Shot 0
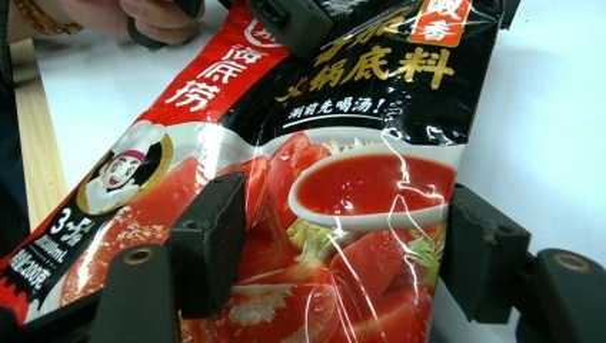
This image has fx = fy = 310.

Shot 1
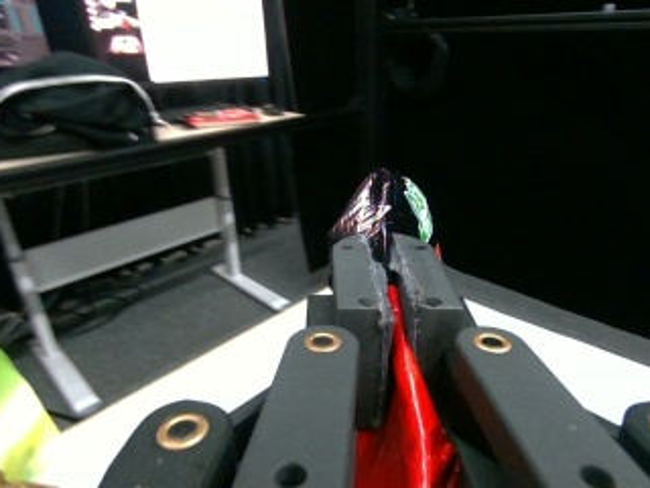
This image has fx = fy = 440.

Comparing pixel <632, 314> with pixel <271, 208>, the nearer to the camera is pixel <632, 314>.
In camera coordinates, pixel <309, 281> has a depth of 77 inches.
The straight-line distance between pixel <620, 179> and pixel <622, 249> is 8 inches.
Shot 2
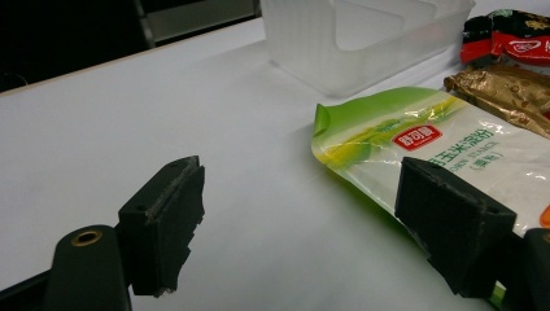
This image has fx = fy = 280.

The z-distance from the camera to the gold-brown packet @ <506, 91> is 9 inches.
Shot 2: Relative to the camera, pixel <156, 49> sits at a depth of 15 inches.
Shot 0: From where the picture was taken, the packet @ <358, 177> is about 3 inches away.
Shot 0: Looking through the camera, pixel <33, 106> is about 9 inches away.
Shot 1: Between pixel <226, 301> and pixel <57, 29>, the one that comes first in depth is pixel <57, 29>.
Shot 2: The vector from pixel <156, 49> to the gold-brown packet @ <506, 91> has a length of 16 inches.
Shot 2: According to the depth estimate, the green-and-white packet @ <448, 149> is 8 inches from the camera.
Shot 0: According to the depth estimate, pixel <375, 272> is 3 inches from the camera.
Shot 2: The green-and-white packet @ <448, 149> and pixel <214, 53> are 12 inches apart.
